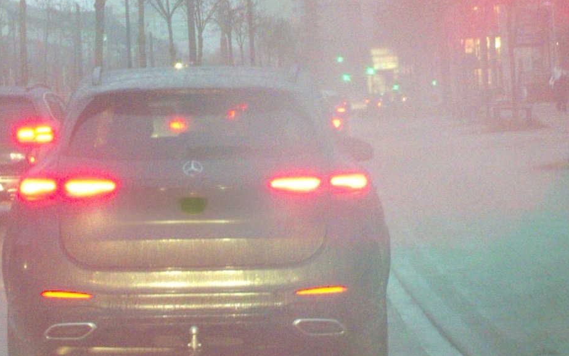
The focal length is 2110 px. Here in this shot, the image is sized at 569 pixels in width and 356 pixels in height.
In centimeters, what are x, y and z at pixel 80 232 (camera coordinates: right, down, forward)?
(-91, 24, 937)

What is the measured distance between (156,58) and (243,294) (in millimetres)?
1103

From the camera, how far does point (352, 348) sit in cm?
935

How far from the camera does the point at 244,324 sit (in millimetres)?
9350

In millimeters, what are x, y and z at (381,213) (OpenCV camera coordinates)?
(433, 156, 9398)

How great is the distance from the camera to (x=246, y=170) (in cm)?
935

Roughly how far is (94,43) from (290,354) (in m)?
1.62

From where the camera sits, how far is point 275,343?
30.6 feet

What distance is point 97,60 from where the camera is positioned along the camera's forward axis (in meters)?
9.30

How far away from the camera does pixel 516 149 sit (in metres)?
9.28

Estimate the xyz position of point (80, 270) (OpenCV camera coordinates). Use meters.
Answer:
(-0.90, 0.40, 9.34)

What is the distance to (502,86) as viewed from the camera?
9.25 metres

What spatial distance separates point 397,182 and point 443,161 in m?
0.23

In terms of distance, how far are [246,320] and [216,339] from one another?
0.16m

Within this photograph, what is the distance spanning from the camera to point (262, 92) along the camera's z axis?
9.38 meters

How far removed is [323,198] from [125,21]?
1178mm

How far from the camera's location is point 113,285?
9372 millimetres

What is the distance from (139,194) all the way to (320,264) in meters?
0.86
